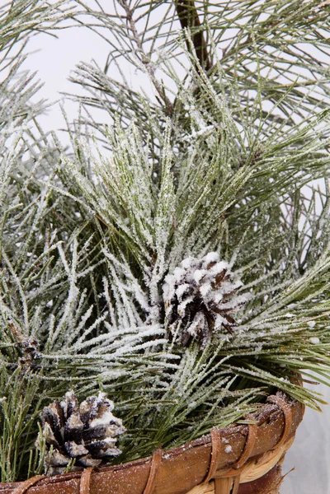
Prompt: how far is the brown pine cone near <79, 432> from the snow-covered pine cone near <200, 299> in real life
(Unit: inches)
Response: about 4.5 in

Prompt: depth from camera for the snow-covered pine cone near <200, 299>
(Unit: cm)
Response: about 54.9 cm

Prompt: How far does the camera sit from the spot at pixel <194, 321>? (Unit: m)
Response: about 0.552 m

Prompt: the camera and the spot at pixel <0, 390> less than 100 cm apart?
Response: yes

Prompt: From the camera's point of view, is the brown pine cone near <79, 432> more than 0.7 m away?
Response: no

